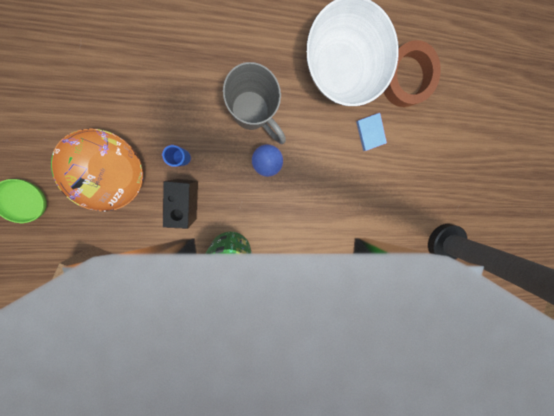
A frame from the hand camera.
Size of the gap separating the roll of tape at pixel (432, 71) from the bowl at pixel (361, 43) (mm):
26mm
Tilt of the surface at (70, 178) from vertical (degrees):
43°
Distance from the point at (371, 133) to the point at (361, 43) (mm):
156mm
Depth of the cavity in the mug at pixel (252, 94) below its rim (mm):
89mm
